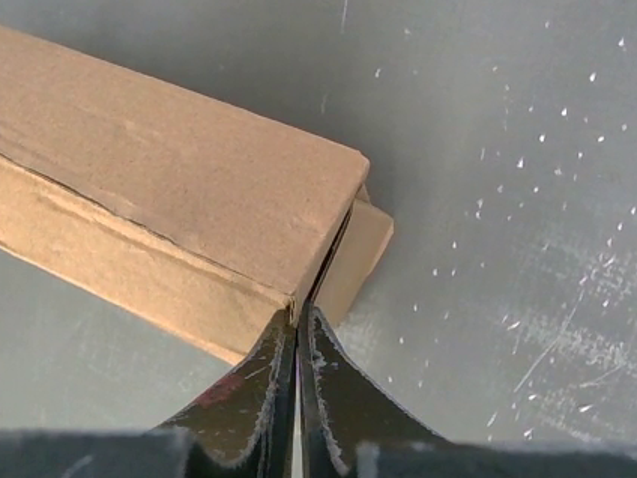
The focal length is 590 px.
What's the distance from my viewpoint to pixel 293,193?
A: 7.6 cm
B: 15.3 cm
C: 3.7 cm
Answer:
B
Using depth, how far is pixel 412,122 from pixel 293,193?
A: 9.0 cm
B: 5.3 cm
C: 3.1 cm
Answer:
A
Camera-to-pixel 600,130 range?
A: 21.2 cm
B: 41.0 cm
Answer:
A
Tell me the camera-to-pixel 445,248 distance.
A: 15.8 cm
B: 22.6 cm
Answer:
B
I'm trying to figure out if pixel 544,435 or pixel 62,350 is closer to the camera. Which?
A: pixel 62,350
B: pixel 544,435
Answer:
B
